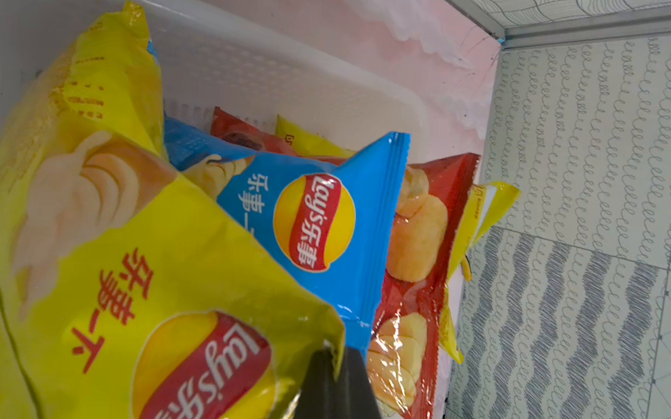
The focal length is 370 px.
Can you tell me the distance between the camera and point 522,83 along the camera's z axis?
26.20 inches

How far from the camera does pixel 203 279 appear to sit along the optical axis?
9.2 centimetres

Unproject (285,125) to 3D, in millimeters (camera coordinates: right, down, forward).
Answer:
(-45, -72, 331)

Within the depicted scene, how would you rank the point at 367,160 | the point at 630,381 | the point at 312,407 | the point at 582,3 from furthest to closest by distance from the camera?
the point at 630,381, the point at 582,3, the point at 367,160, the point at 312,407

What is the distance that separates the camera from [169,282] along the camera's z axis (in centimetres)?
9.2

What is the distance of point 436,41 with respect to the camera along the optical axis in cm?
51.2

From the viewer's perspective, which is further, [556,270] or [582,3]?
[556,270]

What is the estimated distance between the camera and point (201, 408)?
0.085 metres

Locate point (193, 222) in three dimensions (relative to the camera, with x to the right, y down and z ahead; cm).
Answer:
(-3.6, 0.2, 9.6)

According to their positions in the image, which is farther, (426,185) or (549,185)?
(549,185)

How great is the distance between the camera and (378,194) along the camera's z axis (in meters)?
0.164

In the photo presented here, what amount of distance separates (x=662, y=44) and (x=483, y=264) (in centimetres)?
42.8

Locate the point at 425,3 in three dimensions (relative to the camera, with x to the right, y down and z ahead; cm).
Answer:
(12.2, -26.3, 47.9)

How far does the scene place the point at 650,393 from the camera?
548 millimetres

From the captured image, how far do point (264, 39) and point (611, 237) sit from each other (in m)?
0.599

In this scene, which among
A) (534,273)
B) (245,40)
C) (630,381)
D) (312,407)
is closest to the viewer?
(312,407)

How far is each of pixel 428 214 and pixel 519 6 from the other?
1.607 ft

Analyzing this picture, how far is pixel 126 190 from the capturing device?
0.328ft

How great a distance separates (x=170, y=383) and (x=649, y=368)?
2.235 feet

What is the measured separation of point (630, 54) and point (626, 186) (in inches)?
7.46

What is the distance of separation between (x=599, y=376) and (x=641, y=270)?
0.538ft

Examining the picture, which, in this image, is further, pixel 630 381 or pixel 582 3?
pixel 630 381

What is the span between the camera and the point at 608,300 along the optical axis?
1.910 ft
